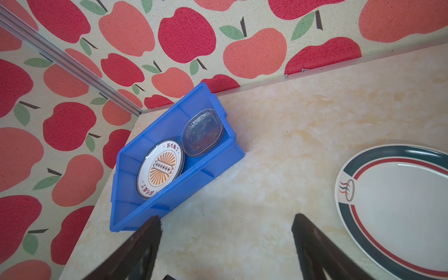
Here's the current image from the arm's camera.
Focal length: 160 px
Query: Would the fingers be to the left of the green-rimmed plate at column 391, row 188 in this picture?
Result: Yes
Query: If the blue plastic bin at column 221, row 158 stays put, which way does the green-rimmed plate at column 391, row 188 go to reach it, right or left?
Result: Left
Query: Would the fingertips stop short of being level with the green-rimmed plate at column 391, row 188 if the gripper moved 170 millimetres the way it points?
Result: No
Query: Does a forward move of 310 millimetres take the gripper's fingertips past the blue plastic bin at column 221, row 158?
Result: Yes
